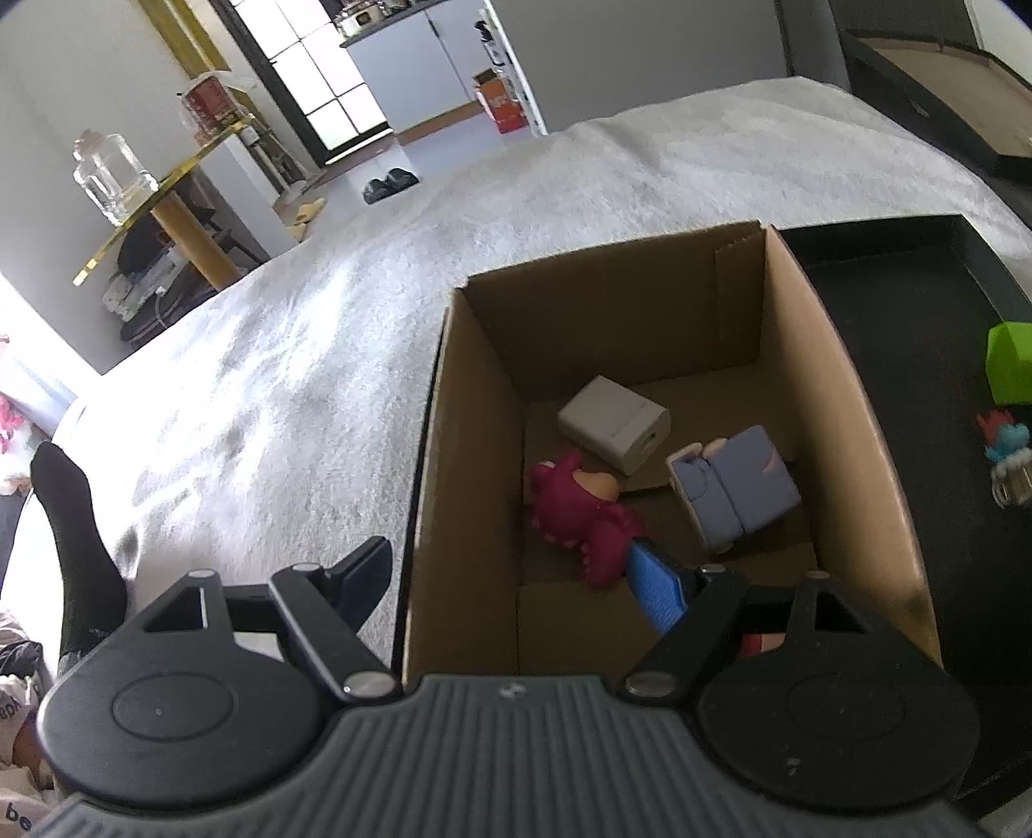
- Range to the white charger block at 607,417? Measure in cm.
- That's 22.8 centimeters.
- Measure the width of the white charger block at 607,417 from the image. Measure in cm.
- My estimate is 4.8 centimeters.
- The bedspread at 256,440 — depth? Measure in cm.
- Roughly 39.1 centimeters from the viewpoint.
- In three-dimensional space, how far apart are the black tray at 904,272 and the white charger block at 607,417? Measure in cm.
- Around 24.6 centimeters, point to point.
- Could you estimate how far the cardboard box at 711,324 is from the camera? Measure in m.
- The depth is 0.220 meters.
